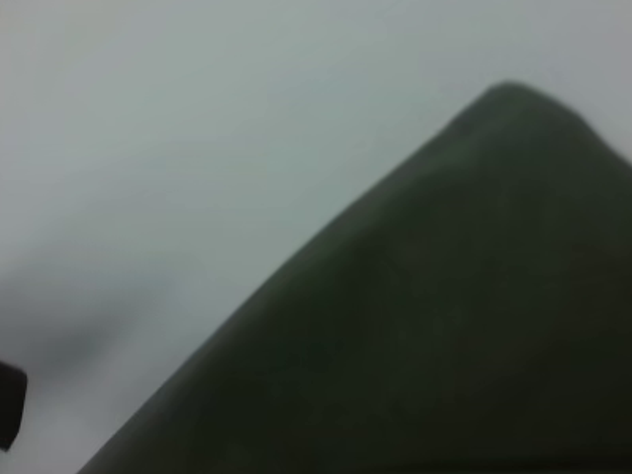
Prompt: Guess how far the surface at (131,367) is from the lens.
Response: 29.5 centimeters

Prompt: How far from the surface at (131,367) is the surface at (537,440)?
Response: 12.4 centimeters

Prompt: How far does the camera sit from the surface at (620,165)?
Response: 26.6 centimeters

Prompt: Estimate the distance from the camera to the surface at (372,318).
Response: 25.9 centimeters

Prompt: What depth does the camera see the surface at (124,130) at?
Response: 32.8 centimeters

